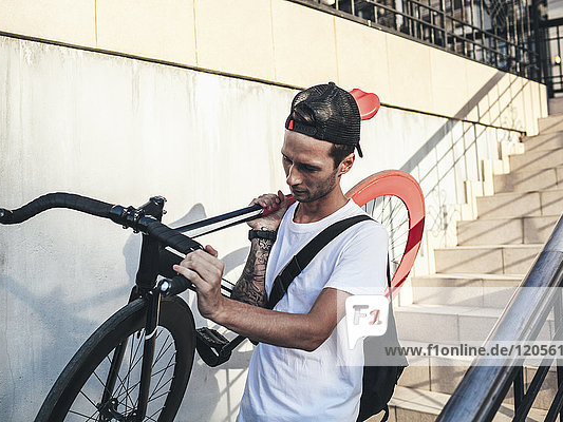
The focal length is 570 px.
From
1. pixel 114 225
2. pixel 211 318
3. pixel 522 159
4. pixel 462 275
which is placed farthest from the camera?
pixel 522 159

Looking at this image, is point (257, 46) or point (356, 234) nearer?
point (356, 234)

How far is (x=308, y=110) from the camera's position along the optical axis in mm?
1630

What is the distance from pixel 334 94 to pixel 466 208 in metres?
4.58

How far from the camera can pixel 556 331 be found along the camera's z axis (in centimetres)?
186

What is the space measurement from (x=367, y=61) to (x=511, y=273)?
2190 mm

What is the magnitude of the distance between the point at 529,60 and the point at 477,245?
3382 millimetres

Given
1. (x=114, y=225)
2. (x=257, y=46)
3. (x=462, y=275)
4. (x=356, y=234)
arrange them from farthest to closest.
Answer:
(x=462, y=275) → (x=257, y=46) → (x=114, y=225) → (x=356, y=234)

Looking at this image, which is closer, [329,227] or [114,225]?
[329,227]

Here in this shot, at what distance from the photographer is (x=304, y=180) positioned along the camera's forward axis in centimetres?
167

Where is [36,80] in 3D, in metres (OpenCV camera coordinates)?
(-1.22, -0.65, 2.83)

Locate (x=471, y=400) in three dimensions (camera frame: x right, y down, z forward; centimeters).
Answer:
(44, 44, 134)

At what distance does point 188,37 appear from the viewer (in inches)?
138

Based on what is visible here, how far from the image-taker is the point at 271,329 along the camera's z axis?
146 cm

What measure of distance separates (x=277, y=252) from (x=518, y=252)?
3.60 metres

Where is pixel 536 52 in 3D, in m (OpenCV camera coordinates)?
(3.41, -2.13, 7.75)

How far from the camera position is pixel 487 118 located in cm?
634

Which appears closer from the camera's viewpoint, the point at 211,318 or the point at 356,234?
the point at 211,318

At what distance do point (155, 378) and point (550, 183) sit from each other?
14.8 feet

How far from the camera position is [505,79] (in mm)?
6785

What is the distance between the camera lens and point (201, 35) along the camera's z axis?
358 centimetres

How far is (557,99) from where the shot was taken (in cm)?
759

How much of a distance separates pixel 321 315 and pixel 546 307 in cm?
62
